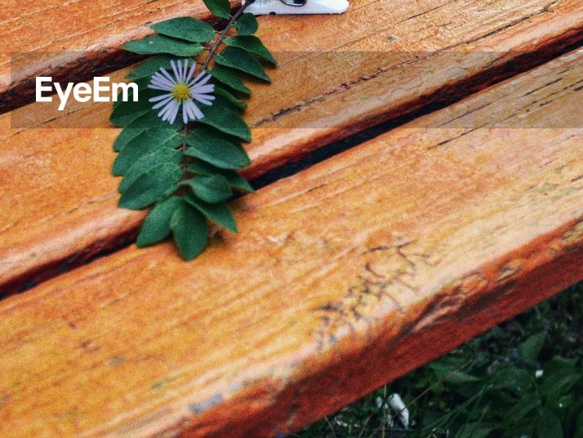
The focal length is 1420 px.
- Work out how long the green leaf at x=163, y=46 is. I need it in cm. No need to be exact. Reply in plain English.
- Roughly 5 cm.
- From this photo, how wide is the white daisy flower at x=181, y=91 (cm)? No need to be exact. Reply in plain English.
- It measures about 4 cm.
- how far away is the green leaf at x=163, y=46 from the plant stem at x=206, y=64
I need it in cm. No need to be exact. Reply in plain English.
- Roughly 3 cm in a straight line.
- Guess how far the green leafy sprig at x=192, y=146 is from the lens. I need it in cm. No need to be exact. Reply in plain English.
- Approximately 77 cm.
